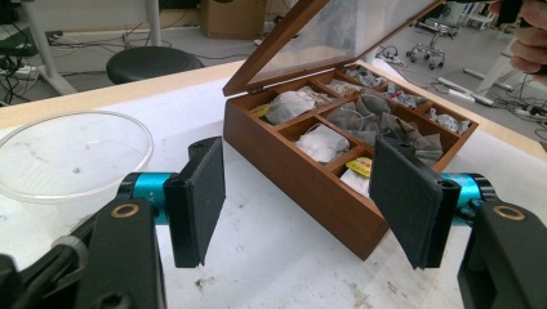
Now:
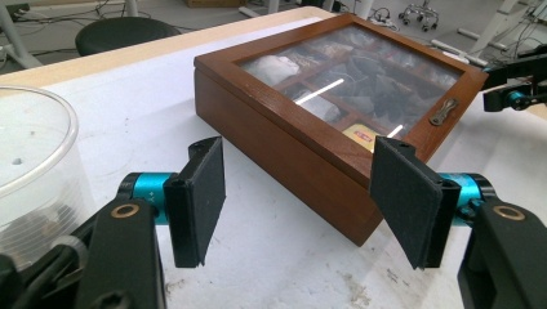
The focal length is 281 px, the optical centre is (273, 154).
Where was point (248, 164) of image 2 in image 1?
[267, 184]
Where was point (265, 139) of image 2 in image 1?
[284, 163]
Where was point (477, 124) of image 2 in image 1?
[474, 160]
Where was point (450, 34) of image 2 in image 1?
[457, 73]
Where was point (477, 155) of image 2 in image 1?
hidden
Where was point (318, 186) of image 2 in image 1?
[329, 205]
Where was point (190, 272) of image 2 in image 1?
[219, 271]
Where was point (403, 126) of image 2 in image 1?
hidden
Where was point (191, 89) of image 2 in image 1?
[219, 116]
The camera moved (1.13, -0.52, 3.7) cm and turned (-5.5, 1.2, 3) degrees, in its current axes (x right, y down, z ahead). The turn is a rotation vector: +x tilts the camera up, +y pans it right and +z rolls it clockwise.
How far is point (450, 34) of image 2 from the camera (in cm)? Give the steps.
In image 1: (457, 73)
Lens distortion: small
With the camera's turn undone = (457, 73) rotated by (5.5, -1.2, -3) degrees = (450, 34)
Parallax in x = 450 − 450 = 0 px, too small to triangulate
Estimated depth ≈ 277.4 cm
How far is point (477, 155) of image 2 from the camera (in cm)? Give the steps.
In image 1: hidden, so can't triangulate
Estimated depth ≈ 30.6 cm
